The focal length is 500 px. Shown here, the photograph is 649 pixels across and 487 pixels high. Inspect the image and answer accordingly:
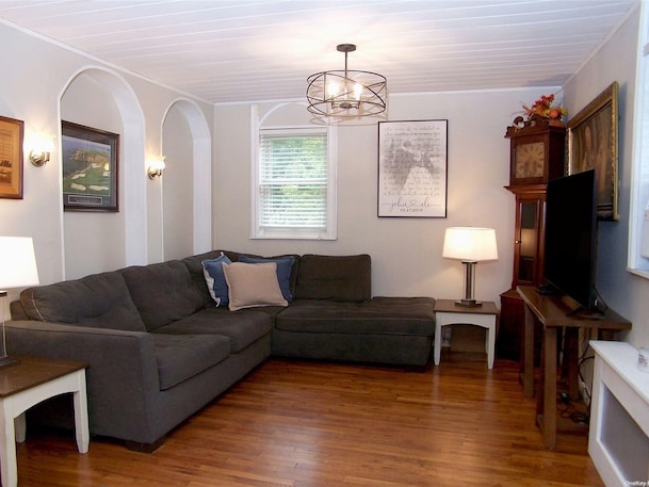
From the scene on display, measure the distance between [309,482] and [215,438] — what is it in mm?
718

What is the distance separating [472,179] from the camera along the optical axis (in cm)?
477

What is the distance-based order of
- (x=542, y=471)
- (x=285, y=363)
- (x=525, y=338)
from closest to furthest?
(x=542, y=471)
(x=525, y=338)
(x=285, y=363)

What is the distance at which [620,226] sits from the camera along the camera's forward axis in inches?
113

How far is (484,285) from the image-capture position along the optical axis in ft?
15.7

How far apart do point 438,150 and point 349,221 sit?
1107mm

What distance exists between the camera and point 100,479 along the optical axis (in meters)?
2.45

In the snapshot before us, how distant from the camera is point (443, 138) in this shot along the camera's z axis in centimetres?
480

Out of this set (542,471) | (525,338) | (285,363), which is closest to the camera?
(542,471)

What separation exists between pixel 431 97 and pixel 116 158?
291 cm

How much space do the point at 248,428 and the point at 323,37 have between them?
2.50 meters

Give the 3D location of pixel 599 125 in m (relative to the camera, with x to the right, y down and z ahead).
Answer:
(1.76, -0.76, 3.23)

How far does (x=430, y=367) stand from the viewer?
4.24 m

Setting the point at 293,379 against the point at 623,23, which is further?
the point at 293,379

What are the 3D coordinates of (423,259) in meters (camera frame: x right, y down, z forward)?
(0.97, 0.16, 4.92)

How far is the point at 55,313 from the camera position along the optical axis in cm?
293

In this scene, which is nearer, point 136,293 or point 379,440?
point 379,440

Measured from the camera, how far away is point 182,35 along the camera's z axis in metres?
3.23

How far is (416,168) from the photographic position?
4.87 m

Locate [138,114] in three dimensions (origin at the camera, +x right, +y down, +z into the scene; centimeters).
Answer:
(-156, -108, 419)

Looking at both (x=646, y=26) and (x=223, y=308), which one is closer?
(x=646, y=26)

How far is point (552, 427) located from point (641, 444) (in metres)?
0.72

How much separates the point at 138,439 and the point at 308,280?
2.41 meters
